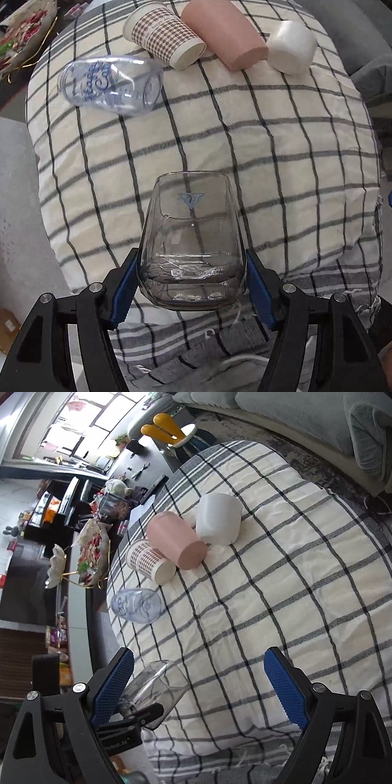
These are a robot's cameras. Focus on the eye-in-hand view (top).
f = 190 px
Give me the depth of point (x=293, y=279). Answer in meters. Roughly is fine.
roughly 0.23 m

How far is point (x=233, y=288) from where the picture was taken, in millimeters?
roughly 91 mm

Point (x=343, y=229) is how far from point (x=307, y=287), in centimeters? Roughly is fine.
roughly 11 cm

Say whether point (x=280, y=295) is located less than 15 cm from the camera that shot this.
yes

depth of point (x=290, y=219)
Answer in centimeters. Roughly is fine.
roughly 22 cm

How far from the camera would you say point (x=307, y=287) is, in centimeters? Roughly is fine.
roughly 21 cm

